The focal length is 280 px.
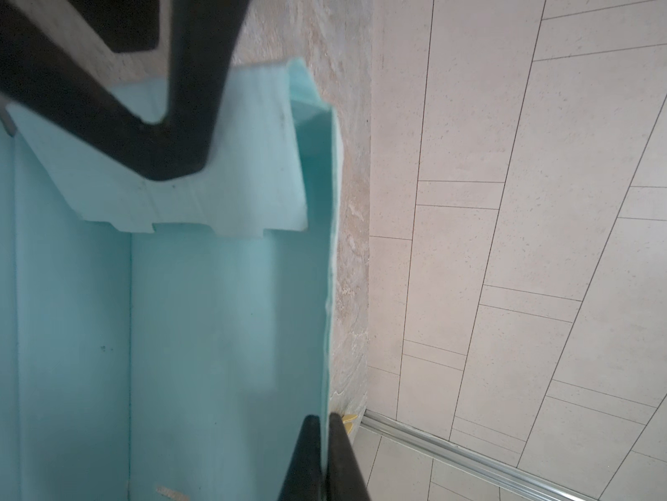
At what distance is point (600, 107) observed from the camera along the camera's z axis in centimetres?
37.6

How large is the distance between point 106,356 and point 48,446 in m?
0.035

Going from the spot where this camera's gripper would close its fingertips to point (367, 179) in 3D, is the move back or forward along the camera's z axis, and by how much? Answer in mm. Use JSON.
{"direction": "forward", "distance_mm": 365}

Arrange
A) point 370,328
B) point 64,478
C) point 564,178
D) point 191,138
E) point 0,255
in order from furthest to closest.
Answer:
point 370,328
point 564,178
point 64,478
point 0,255
point 191,138

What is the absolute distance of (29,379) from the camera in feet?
0.308

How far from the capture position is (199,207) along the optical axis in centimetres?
8.4

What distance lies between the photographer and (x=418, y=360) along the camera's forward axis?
0.610m

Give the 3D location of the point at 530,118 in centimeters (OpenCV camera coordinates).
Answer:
(25.9, -16.2, 40.3)

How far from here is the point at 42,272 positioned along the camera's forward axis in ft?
0.318

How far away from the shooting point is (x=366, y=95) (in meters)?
0.407

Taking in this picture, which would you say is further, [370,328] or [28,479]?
[370,328]

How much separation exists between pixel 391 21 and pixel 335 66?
176 mm

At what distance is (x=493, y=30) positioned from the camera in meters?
0.386

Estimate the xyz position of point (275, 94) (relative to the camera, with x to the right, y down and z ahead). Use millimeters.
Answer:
(-13, -32, 63)

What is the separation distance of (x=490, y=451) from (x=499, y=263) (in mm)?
423

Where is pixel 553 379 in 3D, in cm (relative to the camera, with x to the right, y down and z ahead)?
(38.6, 21.4, 50.9)

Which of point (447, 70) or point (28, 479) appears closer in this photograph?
point (28, 479)

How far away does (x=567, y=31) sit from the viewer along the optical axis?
1.198 feet

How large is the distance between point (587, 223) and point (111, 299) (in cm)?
54.4

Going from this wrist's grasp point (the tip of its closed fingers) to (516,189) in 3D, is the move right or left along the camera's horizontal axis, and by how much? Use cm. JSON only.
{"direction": "right", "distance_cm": 27.2}

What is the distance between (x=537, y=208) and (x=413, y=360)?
1.170 ft

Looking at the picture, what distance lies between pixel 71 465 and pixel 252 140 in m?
0.151

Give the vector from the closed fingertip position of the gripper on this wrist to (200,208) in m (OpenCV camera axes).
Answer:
(-0.034, -0.069, -0.006)

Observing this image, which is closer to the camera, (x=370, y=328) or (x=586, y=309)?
(x=586, y=309)

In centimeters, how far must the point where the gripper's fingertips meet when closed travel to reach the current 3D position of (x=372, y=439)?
71.8

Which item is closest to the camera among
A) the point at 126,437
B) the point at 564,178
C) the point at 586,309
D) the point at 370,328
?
the point at 126,437

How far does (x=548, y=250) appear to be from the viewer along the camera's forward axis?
0.446 metres
